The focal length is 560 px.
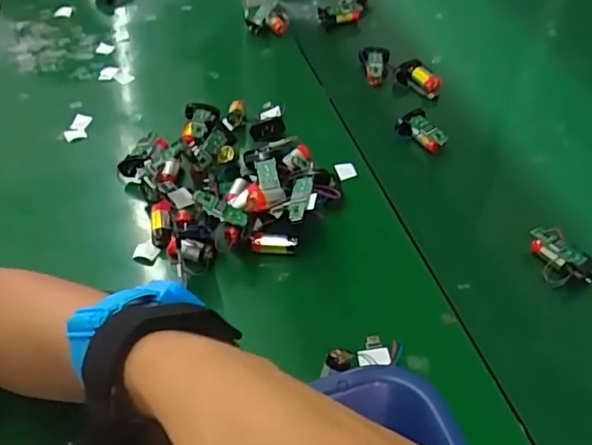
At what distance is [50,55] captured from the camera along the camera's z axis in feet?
2.129

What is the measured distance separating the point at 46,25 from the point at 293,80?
12.69 inches

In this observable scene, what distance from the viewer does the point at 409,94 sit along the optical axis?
0.612 meters

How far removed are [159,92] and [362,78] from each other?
0.222m

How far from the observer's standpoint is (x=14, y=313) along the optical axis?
274mm

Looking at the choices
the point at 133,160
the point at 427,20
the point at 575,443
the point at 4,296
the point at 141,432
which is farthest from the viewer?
the point at 427,20

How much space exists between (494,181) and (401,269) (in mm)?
118

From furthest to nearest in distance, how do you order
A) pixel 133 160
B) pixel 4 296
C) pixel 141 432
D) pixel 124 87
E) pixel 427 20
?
pixel 427 20 > pixel 124 87 > pixel 133 160 > pixel 4 296 > pixel 141 432

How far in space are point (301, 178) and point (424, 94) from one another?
230 mm

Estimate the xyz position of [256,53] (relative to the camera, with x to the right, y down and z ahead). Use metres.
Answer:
(-0.046, -0.200, 0.666)

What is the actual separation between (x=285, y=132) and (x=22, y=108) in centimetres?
29.8

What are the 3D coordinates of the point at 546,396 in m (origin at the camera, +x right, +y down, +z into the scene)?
(0.242, 0.168, 0.546)

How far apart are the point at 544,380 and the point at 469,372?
82 mm

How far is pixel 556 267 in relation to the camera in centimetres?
42.0

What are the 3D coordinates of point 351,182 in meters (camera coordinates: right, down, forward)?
(0.050, -0.036, 0.504)

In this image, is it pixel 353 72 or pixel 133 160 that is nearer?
pixel 133 160

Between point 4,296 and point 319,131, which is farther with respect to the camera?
point 319,131

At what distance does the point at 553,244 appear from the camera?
425 mm

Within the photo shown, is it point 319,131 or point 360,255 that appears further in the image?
point 319,131

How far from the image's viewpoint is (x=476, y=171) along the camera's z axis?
1.703 feet

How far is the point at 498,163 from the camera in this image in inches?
20.62

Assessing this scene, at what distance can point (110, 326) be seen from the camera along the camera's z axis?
21.4cm

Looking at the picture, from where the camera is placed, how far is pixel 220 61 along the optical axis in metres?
0.637
